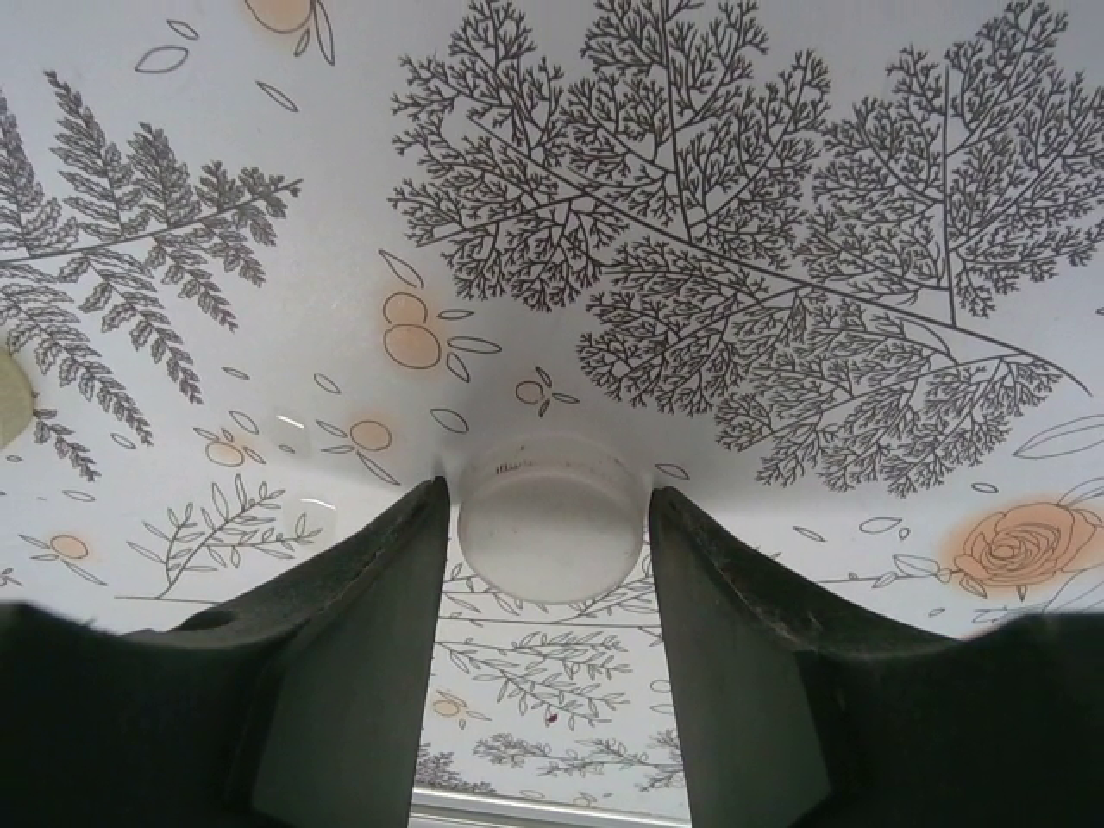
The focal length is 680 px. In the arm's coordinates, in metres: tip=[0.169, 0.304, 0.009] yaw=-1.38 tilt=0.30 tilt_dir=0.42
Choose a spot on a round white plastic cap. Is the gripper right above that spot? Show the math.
Round white plastic cap: at (554, 508)
Where the gripper would land: (547, 498)
Error right in the image ≈ 0.003 m
Error up in the image ≈ 0.006 m
Image right, in the arm's axes = (cos(yaw), sin(yaw)) = (cos(-1.38), sin(-1.38)) = (0.190, -0.982)
Image up, in the arm's axes = (-sin(yaw), cos(yaw)) = (0.982, 0.190)
Move = error right × image right + error up × image up = 0.003 × (0.190, -0.982) + 0.006 × (0.982, 0.190) = (0.006, -0.002) m
New position = tip + move = (0.169, 0.304) + (0.006, -0.002) = (0.175, 0.302) m
Distance to move = √(0.006² + (-0.002)²) = 0.006 m
Lined up (within 0.02 m)? 0.006 < 0.02, so yes
